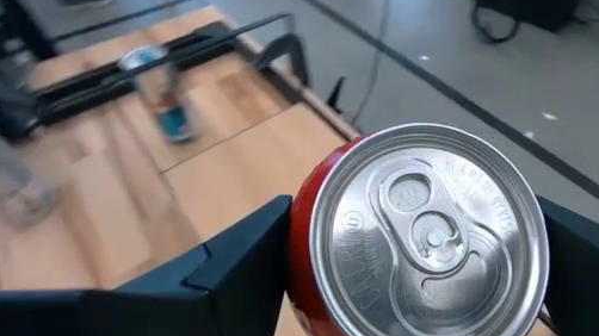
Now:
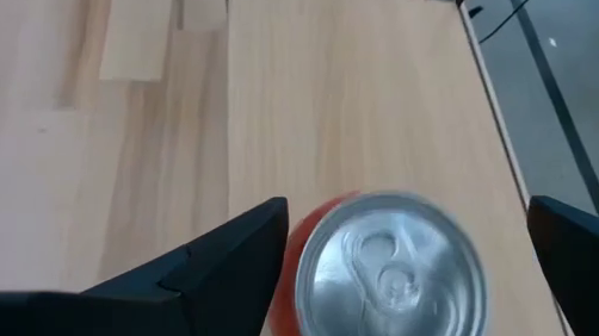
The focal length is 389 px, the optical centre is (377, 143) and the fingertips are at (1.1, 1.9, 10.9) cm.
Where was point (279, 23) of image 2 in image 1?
[207, 179]
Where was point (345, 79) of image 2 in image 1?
[262, 186]
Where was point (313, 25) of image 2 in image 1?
[226, 168]
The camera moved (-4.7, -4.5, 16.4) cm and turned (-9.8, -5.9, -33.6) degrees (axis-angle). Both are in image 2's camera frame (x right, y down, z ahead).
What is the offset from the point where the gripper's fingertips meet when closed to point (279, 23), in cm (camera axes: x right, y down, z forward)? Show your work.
Same point in image 1: (207, 179)
Lens distortion: small
Without the rotation = (207, 179) rotated by (9.8, 5.9, 33.6) degrees = (275, 29)
Shift in y = 29 − 23 = 6 px, too small to triangulate
Depth ≈ 29.1 cm
Right of the camera = (x − centre x) × depth / focal length = (279 − 377) × 29.1 / 389 = -7.3 cm
Down from the camera = (y − centre y) × depth / focal length = (23 − 143) × 29.1 / 389 = -9.0 cm
Offset = (right, down, depth) − fingertips = (-7.3, -9.0, 29.1) − (1.1, 1.9, 10.9) = (-8.4, -10.9, 18.2) cm
If I closed now, would that point be between the fingertips? no
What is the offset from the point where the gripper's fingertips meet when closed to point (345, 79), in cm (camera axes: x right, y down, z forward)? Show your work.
Same point in image 1: (262, 186)
Lens distortion: small
Without the rotation = (262, 186) rotated by (9.8, 5.9, 33.6) degrees = (316, 64)
Shift in x = 316 − 345 = -29 px
Pixels from centre = 316 − 377 = -61 px
Depth = (focal length × move right − pixels from centre × move ahead) / shift = (389 × (-4.7) − (-61) × 16.4) / (-29) = (-1828.3 − (-1000.4)) / (-29) = -827.9 / (-29) = 28.5 cm
Right of the camera = (x − centre x) × depth / focal length = (345 − 377) × 28.5 / 389 = -2.3 cm
Down from the camera = (y − centre y) × depth / focal length = (79 − 143) × 28.5 / 389 = -4.7 cm
Offset = (right, down, depth) − fingertips = (-2.3, -4.7, 28.5) − (1.1, 1.9, 10.9) = (-3.4, -6.6, 17.6) cm
If I closed now, would that point be between the fingertips? no
